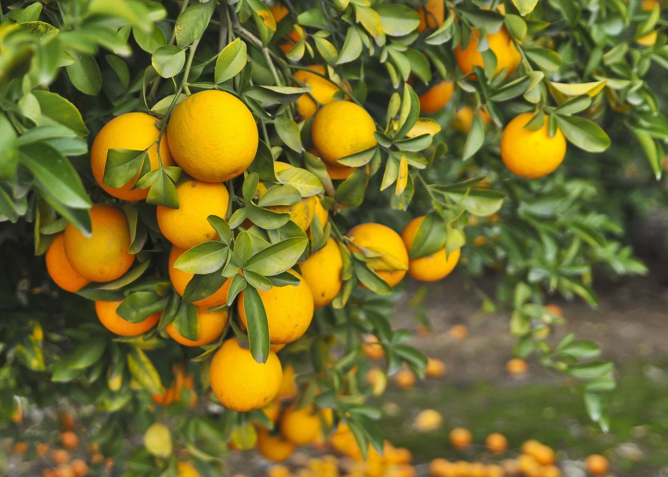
> real length of the green leaf @ column 257, row 325?
6.5 centimetres.
> Give your best guess for how wide the ripe orange @ column 212, row 136 is.
7.5 centimetres.
> I'd like the distance from the camera to the ripe orange @ column 212, row 136.
77.6 centimetres.
